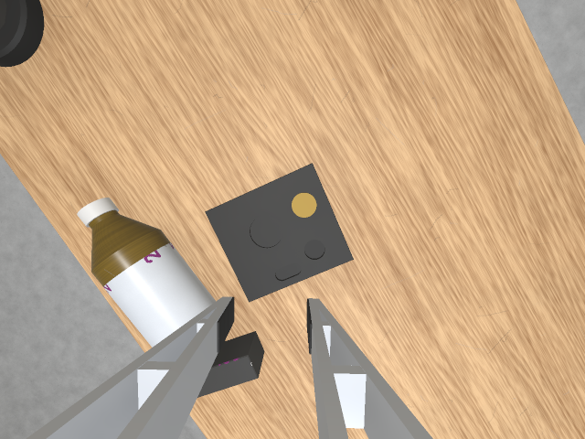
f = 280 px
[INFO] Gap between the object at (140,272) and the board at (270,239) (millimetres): 25 mm
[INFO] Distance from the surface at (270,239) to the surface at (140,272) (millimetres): 120 mm
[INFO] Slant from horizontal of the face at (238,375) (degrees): 0°
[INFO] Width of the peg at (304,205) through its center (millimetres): 24 mm
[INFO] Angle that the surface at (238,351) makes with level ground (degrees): 90°
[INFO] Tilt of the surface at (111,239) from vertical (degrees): 51°
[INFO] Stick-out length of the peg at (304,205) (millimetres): 8 mm
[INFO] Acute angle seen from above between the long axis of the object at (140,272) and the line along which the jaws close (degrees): 54°
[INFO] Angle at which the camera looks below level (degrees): 81°
